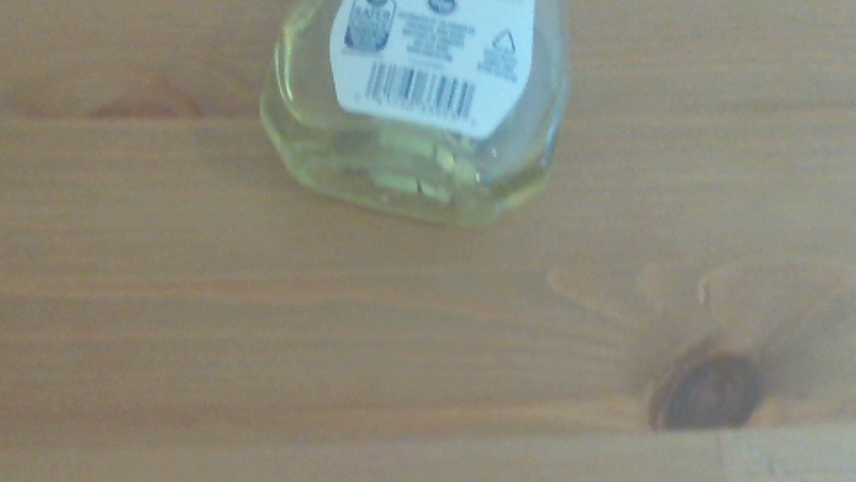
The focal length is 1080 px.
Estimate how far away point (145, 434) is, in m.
0.277
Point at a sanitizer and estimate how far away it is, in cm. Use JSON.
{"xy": [412, 100], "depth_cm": 26.2}
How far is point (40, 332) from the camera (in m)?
0.282
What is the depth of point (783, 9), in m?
0.311
